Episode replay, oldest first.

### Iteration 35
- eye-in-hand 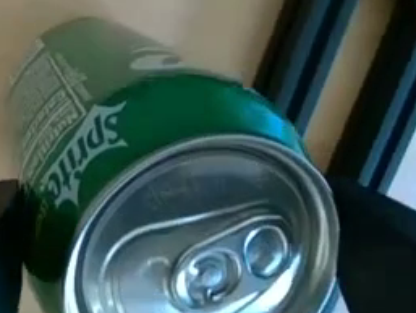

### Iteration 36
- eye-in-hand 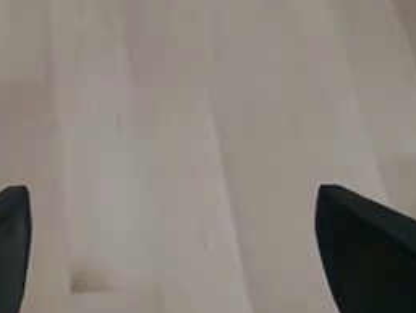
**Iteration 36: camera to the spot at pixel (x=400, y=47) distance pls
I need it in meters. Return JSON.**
{"estimate_m": 0.368}

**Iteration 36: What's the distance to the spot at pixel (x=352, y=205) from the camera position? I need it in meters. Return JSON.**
{"estimate_m": 0.098}

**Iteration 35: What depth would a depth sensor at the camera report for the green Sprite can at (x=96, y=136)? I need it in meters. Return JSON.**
{"estimate_m": 0.100}

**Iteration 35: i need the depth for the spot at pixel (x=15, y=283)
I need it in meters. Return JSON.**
{"estimate_m": 0.094}

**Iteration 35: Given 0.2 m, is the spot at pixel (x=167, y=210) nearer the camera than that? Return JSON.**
{"estimate": true}

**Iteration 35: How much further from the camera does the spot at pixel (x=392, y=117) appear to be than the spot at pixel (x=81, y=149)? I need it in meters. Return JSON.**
{"estimate_m": 0.149}

